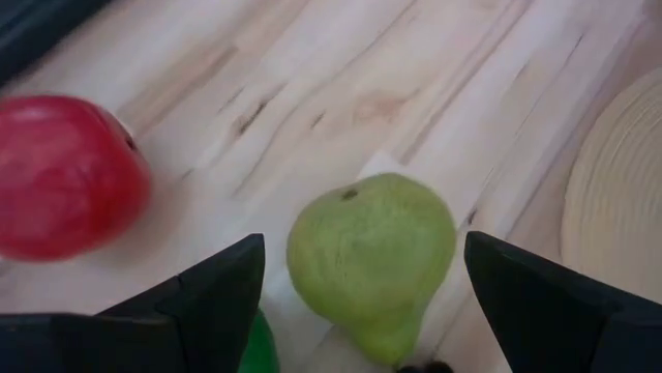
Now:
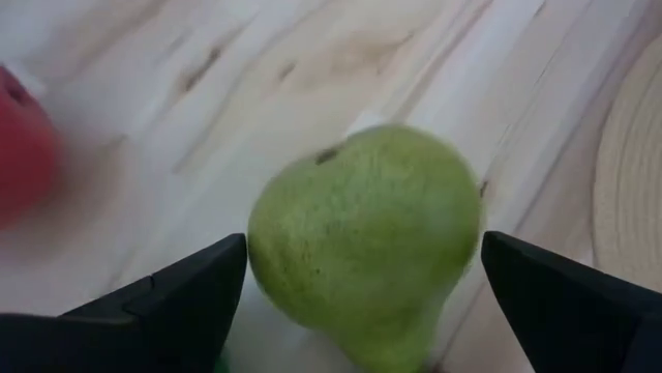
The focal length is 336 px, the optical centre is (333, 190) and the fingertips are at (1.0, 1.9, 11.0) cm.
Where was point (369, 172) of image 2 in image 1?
[383, 209]
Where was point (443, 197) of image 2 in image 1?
[430, 229]
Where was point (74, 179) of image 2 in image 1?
[156, 202]
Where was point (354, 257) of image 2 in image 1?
[368, 267]
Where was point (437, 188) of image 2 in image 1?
[426, 222]
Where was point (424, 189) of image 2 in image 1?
[418, 222]
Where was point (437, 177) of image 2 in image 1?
[427, 215]
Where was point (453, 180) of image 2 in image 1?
[438, 217]
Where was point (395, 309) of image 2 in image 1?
[397, 304]
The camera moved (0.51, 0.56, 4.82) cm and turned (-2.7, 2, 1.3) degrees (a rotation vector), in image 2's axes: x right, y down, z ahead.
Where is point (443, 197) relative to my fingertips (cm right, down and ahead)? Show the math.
Same point in image 1: (430, 229)
Lens distortion: small
Corrected for the turn = (430, 229) rotated by (2.7, -2, -1.3) degrees = (418, 211)
Parallax in x = 418 − 443 = -25 px
Pixels from centre = 418 − 333 = 85 px
Depth = (focal length × move right − pixels from centre × move ahead) / parallax = (336 × 0.51 − 85 × 4.82) / (-25) = (171.36 − 409.7) / (-25) = -238.34 / (-25) = 9.5 cm
Right of the camera = (x − centre x) × depth / focal length = (443 − 333) × 9.5 / 336 = 3.1 cm
Down from the camera = (y − centre y) × depth / focal length = (197 − 190) × 9.5 / 336 = 0.2 cm
From the fingertips = (right, down, depth) − fingertips = (3.1, 0.2, 9.5) − (1.0, 1.9, 11.0) = (2.1, -1.7, -1.5) cm
Would the fingertips close on that exact spot? no
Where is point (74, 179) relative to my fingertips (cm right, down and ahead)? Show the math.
Same point in image 1: (156, 202)
Lens distortion: small
Corrected for the turn = (156, 202) rotated by (2.7, -2, -1.3) degrees = (141, 190)
Parallax in x = 141 − 74 = 67 px
Pixels from centre = 141 − 333 = -192 px
Depth = (focal length × move right − pixels from centre × move ahead) / parallax = (336 × 0.51 − (-192) × 4.82) / 67 = (171.36 − (-925.44)) / 67 = 1096.8 / 67 = 16.4 cm
Right of the camera ≈ -12.8 cm
Down from the camera ≈ -0.5 cm
From the fingertips = (right, down, depth) − fingertips = (-12.8, -0.5, 16.4) − (1.0, 1.9, 11.0) = (-13.8, -2.4, 5.4) cm
Would the fingertips close on that exact spot? no
